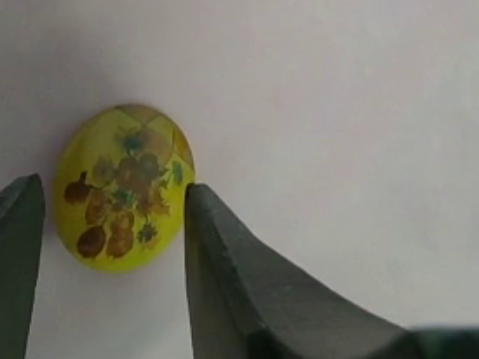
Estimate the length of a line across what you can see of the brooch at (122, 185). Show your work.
True size ~ 4.3 cm
Edge pixels: (102, 271), (141, 105)
Apparent size = sqrt((141 - 102)**2 + (271 - 105)**2) = 171 px
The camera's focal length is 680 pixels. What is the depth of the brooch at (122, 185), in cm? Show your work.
Depth = focal length * true size / apparent size = 680 * 4.3 / 171 = 17.1 cm
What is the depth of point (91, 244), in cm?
16.6
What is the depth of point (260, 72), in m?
0.20
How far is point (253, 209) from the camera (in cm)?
20.5
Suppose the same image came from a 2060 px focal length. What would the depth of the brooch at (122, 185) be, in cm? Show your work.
Depth = focal length * true size / apparent size = 2060 * 4.3 / 171 = 51.8 cm
